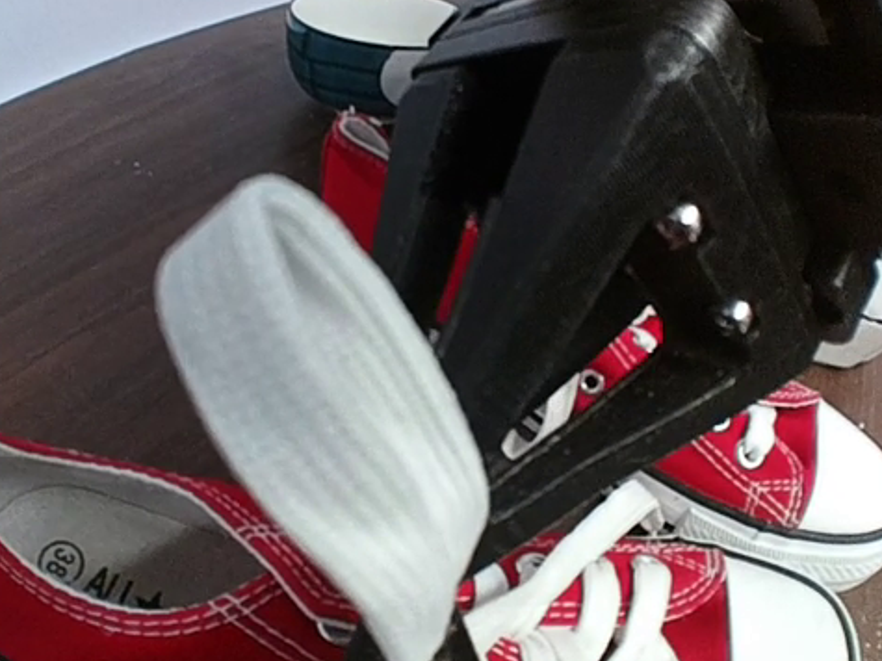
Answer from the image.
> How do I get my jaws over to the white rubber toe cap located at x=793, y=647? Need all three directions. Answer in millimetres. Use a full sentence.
The end effector reaches the white rubber toe cap located at x=793, y=647 with its fingertips after moving 98 millimeters to the right, 43 millimeters down and 13 millimeters forward.
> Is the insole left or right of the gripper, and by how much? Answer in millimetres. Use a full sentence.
The sideways correction needed to align the end effector with the insole is 82 millimeters to the left.
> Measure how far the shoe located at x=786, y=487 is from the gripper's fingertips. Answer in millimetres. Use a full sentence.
Distance from the claw tips to the shoe located at x=786, y=487 is estimated at 132 millimeters.
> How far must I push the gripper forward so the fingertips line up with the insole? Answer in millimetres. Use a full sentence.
The approach depth from the fingertips to the insole is about 41 millimeters.
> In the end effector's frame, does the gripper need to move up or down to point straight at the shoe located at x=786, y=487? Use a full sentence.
For pointing at the shoe located at x=786, y=487, the required vertical shift in the gripper's own frame is down.
